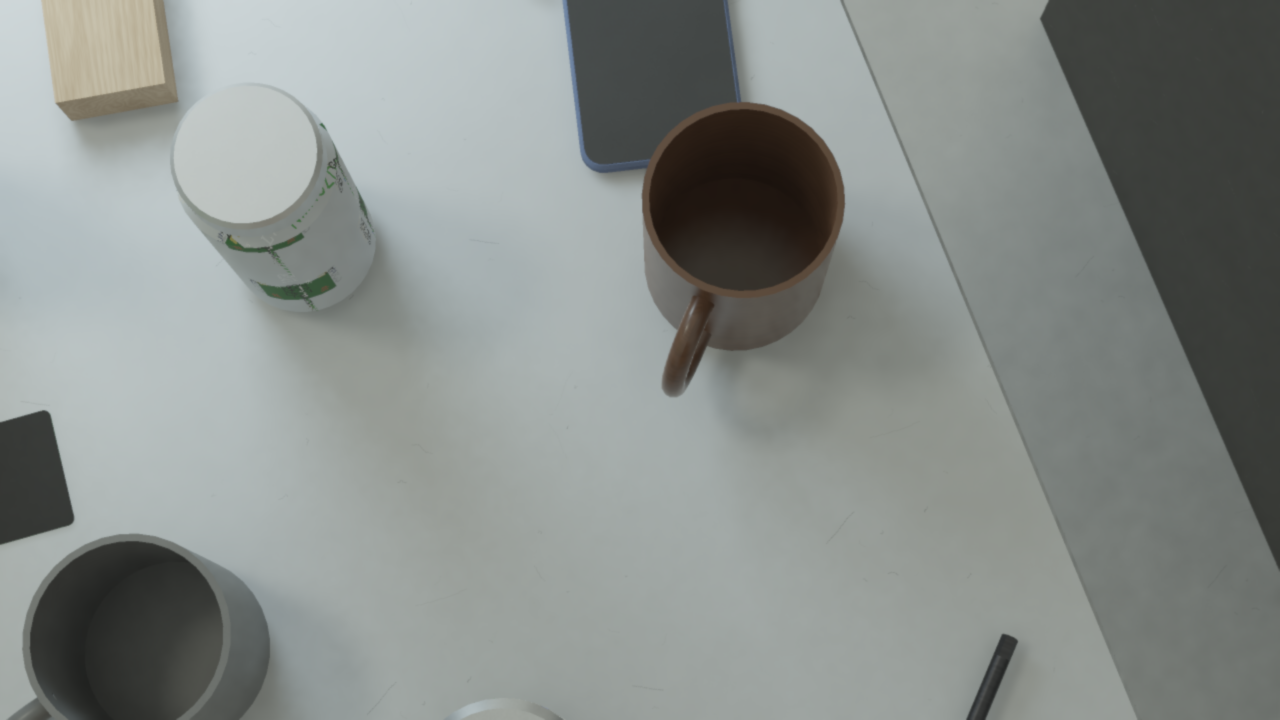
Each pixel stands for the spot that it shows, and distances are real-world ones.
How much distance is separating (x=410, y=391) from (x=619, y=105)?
0.161 metres

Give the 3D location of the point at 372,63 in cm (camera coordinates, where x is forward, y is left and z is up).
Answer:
(95.9, 12.4, 13.8)

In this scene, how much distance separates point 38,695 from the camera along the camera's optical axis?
0.819 metres

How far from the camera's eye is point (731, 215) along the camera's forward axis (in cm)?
93.8

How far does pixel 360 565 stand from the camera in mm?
912

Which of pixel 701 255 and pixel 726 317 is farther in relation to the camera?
pixel 701 255

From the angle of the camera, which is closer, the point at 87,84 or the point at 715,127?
the point at 715,127

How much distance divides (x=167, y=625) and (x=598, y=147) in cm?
28.6

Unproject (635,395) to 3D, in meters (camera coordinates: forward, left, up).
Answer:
(0.926, 0.002, -0.016)

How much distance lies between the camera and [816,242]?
93.5 centimetres

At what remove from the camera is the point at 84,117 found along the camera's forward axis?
0.953 meters

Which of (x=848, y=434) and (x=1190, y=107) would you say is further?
(x=1190, y=107)

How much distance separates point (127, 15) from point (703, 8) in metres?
0.262

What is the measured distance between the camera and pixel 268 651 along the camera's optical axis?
0.901 metres

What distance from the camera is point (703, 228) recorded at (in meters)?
0.937

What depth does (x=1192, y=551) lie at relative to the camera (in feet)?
5.753

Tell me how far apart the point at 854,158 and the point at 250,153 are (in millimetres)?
288
